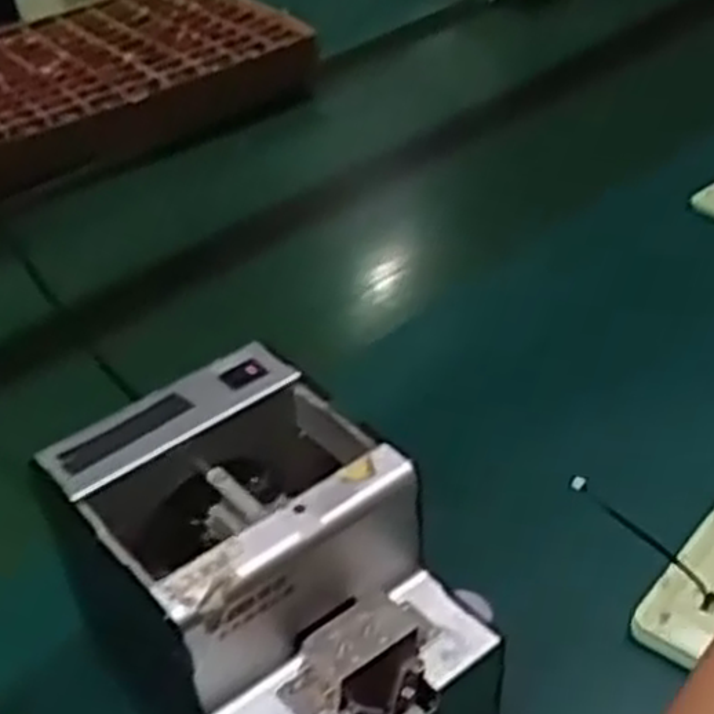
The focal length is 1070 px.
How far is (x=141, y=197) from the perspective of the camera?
103.1cm

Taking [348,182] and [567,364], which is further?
[348,182]

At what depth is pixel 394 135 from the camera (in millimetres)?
1107

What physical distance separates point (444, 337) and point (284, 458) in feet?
1.350

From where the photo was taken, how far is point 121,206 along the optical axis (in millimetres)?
1031

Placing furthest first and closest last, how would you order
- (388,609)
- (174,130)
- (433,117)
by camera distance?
1. (433,117)
2. (174,130)
3. (388,609)

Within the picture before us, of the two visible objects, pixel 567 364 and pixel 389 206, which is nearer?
pixel 567 364

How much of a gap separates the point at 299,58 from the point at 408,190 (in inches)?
6.46

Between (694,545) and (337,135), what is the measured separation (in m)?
0.627

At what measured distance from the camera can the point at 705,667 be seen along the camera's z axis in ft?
1.331

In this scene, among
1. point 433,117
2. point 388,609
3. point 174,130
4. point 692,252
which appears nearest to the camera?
point 388,609

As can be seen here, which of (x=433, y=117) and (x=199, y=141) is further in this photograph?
(x=433, y=117)

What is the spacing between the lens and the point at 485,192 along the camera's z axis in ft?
3.572

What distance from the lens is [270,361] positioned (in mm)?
513

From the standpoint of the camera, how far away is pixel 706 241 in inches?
33.03

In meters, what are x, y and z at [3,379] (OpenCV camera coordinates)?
(-0.263, 0.017, 0.803)

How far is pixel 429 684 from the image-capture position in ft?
1.481

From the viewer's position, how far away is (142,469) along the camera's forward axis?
18.56 inches

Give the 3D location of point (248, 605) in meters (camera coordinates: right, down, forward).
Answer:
(-0.043, 0.100, 0.426)

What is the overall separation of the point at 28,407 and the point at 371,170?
0.413 metres

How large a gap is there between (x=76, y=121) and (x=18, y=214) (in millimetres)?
105

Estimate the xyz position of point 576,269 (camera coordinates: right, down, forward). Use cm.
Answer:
(18.2, -7.2, 88.3)

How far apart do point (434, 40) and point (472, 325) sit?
16.37 inches
